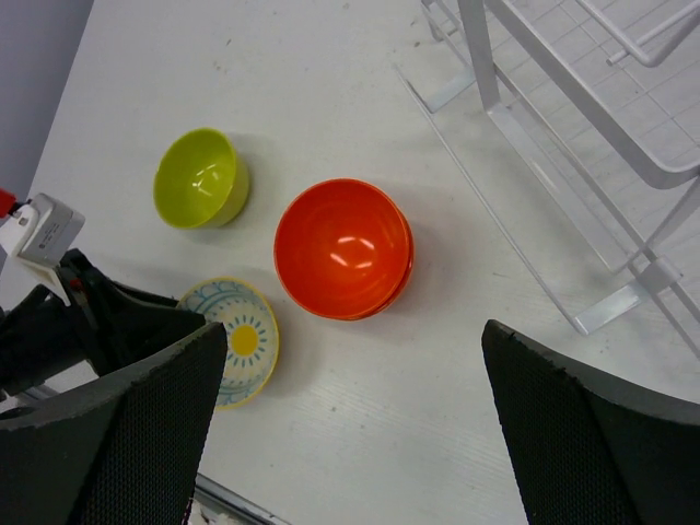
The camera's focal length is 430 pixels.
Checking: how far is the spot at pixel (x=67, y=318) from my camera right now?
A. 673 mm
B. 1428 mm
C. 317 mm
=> C
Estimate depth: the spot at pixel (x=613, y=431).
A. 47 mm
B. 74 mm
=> B
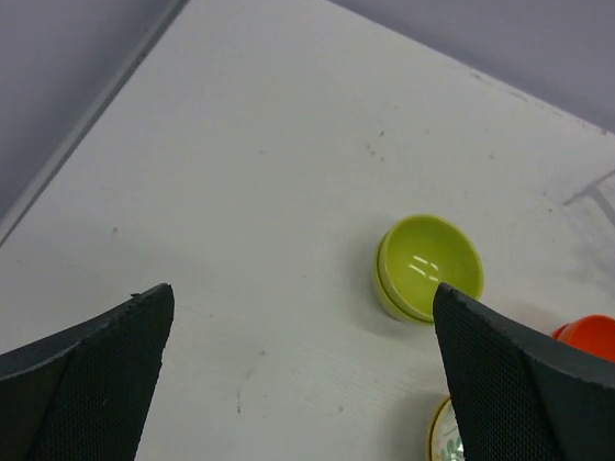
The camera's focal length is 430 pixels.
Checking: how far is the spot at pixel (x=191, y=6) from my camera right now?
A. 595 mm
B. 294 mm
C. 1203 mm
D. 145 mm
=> A
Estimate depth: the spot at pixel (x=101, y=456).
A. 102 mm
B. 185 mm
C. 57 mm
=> A
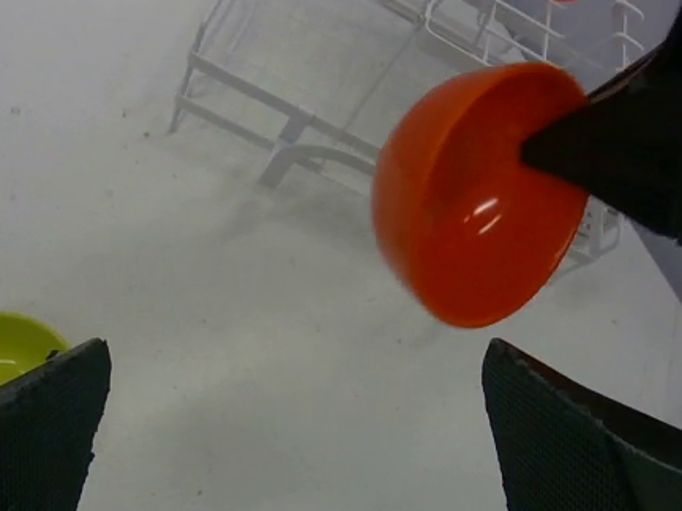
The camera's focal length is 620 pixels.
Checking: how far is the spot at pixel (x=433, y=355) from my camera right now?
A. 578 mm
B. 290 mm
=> A
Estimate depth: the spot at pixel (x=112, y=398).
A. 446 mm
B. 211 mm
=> A
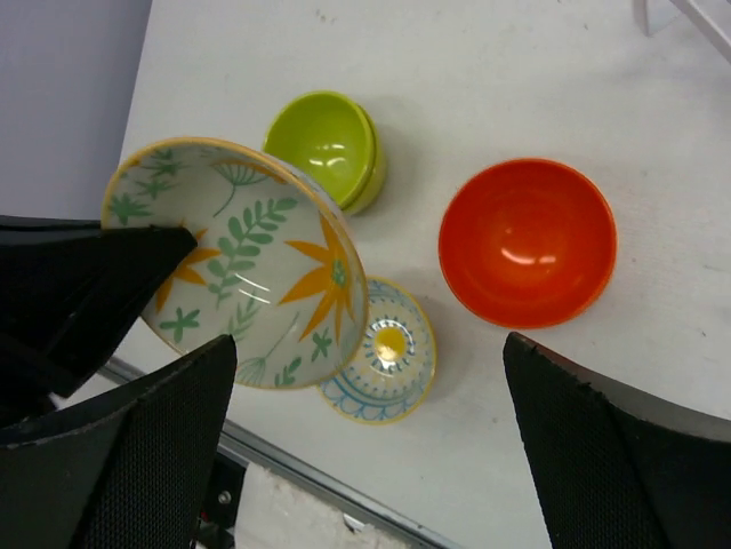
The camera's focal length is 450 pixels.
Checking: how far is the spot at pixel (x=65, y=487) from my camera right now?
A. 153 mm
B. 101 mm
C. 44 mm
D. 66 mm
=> D
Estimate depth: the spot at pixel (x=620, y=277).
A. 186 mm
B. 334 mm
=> B
